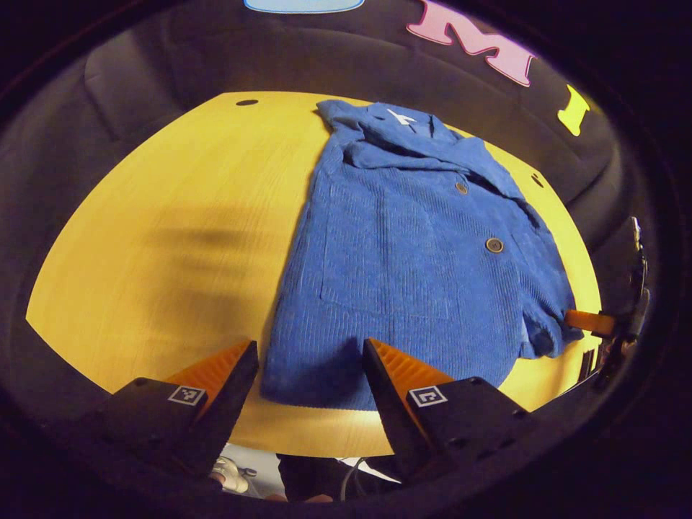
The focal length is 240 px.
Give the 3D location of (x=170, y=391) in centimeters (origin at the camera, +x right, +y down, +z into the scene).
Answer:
(-6.7, 6.1, 5.7)

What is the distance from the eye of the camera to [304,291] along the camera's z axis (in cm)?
16.3

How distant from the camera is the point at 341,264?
0.600ft

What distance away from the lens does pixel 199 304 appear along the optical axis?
0.148 metres

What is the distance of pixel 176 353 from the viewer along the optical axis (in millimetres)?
124

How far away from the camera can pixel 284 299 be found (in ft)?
0.522

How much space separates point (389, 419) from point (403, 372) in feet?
0.095

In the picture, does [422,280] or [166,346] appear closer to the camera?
[166,346]

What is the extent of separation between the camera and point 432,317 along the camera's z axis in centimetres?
17.4

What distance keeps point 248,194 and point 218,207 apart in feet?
0.116

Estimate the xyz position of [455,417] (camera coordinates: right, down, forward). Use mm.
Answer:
(42, 61, 56)

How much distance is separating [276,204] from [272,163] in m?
0.081

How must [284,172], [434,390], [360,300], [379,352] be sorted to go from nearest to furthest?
[434,390], [379,352], [360,300], [284,172]

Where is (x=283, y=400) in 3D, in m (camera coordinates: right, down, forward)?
(-0.037, 0.106, 0.121)

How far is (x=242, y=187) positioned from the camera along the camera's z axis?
0.219m

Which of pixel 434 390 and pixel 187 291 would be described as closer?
pixel 434 390

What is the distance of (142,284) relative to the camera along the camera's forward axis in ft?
0.469

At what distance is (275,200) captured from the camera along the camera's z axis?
0.216 metres

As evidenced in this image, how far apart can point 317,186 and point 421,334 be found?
0.185 metres

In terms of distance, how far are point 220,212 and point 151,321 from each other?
0.134 metres

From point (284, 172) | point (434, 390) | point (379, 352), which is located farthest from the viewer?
point (284, 172)

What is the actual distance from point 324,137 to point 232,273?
0.264 metres

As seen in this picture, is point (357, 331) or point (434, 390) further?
point (357, 331)
